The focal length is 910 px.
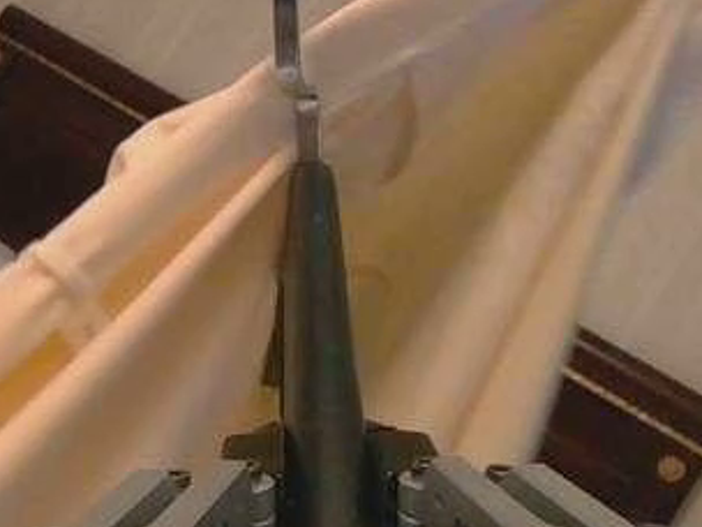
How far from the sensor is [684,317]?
5.881 ft

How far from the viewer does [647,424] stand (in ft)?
5.628

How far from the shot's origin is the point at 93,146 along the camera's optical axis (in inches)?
84.39

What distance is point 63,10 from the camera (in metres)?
2.308

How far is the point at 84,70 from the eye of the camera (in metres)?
2.192

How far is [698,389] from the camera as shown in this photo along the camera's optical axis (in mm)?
1759

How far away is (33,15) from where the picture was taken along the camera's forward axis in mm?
2257

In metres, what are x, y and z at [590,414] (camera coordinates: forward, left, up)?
(1.747, -0.443, -0.282)

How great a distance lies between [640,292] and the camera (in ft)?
5.977

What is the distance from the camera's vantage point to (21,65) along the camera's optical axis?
7.344 ft
